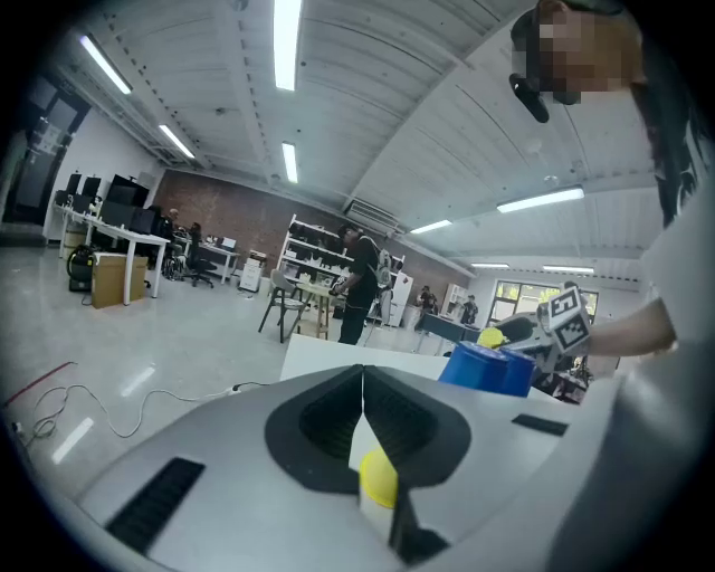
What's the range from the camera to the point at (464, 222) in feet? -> 10.6ft
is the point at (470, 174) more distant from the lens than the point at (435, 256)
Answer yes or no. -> no
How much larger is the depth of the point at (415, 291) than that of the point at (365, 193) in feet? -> 4.0ft
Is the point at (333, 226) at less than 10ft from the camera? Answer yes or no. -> no
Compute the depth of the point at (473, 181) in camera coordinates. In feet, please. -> 6.7ft
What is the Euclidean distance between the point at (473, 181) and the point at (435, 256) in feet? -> 9.1ft
